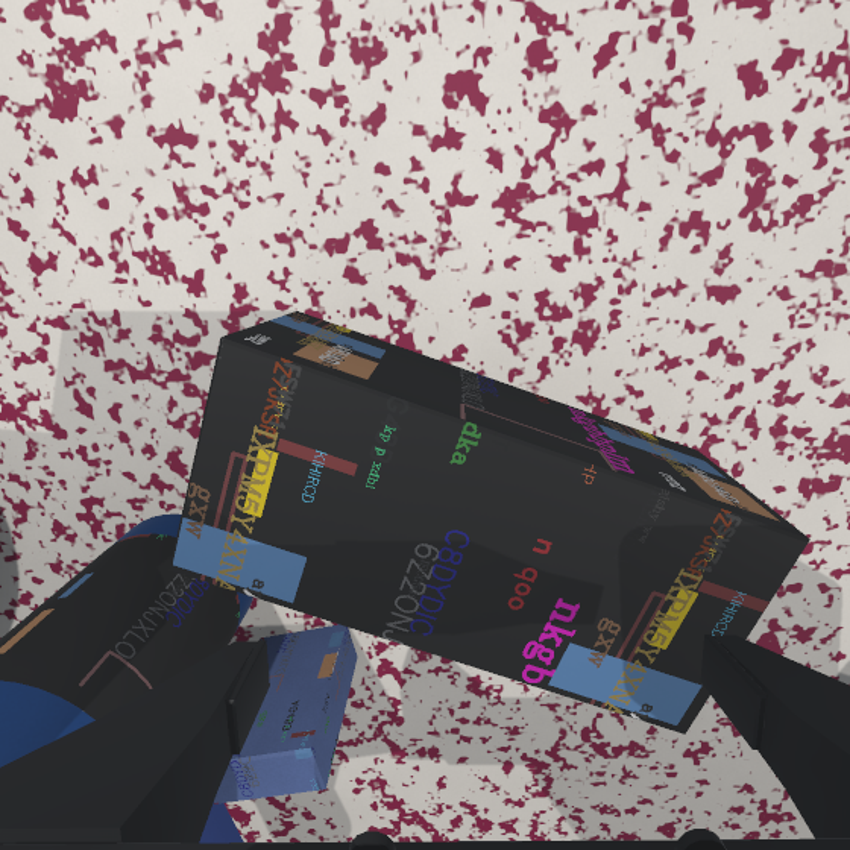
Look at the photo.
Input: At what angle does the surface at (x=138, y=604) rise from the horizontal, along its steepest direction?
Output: 90 degrees.
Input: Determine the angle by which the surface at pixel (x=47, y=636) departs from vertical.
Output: 0 degrees.
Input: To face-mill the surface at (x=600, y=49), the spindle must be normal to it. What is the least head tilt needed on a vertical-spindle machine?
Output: 0 degrees.
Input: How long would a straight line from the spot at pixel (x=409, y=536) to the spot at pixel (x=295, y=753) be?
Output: 8.1 cm.
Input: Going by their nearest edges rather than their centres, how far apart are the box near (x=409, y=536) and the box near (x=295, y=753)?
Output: 4.7 cm.
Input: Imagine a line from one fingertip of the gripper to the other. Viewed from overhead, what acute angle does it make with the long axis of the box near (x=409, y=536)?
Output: 20 degrees.
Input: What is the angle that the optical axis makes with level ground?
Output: 72 degrees.
